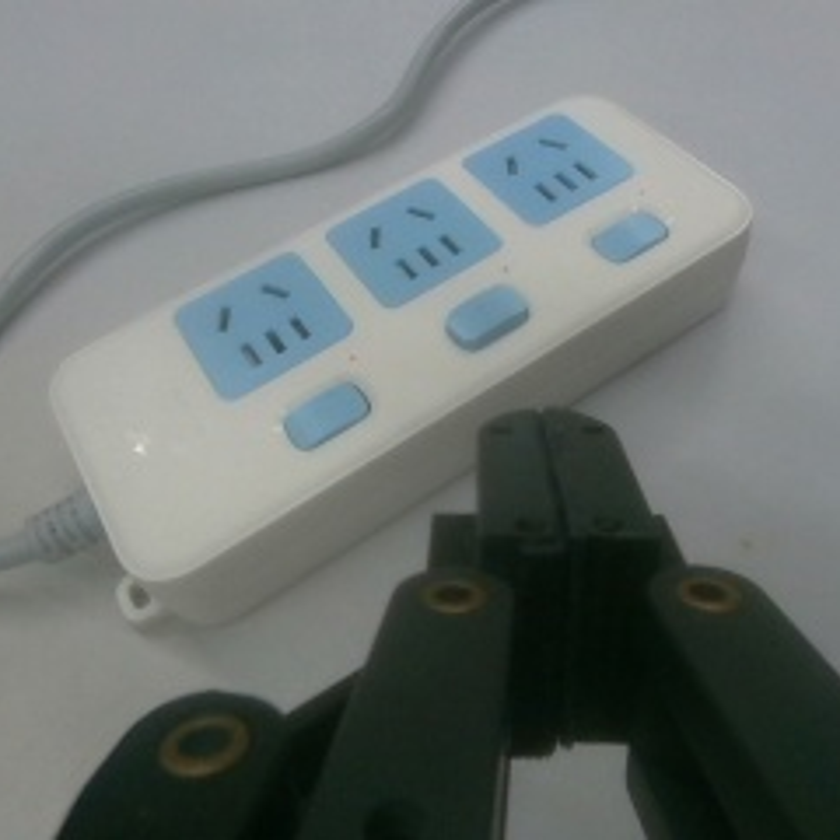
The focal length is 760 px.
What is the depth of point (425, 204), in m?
0.197
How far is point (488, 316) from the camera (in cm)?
17.2
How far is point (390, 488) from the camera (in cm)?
16.9
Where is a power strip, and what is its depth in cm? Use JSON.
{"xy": [407, 334], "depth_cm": 17.4}
